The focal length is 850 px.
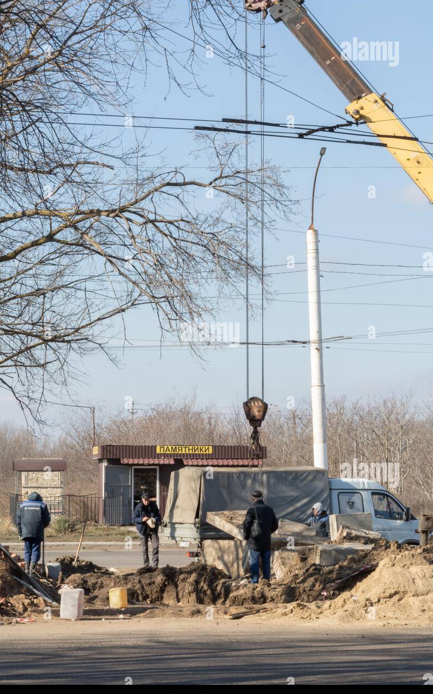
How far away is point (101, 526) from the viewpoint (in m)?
39.1

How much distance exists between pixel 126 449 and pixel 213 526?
806 inches

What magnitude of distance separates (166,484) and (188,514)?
20726mm

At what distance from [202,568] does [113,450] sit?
24.2 meters

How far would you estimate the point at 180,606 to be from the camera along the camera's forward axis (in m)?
15.2

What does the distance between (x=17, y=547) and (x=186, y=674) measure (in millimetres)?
21072

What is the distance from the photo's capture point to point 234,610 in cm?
1416

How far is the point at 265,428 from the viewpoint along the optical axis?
7001 centimetres

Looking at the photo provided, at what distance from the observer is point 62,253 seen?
13.7 meters

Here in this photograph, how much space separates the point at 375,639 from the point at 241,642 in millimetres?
1745

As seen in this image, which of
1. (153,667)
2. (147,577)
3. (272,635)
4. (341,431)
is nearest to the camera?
(153,667)

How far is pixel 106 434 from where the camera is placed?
76.2 m

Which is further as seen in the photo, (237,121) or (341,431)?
(341,431)

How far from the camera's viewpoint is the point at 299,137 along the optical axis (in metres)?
14.6

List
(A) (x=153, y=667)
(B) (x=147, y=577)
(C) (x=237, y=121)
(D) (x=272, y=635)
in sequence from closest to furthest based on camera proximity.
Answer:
(A) (x=153, y=667), (D) (x=272, y=635), (C) (x=237, y=121), (B) (x=147, y=577)

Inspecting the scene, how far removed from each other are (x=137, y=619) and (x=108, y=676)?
5.50 meters

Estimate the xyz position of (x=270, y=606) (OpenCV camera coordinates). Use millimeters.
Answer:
(900, 4330, 14061)

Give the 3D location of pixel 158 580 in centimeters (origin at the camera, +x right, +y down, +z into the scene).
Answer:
(-111, 447, 1614)

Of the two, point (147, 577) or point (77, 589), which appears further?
point (147, 577)

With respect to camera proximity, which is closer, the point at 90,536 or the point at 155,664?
the point at 155,664

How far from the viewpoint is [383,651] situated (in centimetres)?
983

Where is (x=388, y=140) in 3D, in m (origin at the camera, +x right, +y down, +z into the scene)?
(4.66, -5.58, 23.02)

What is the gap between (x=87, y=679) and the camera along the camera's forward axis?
7.74m
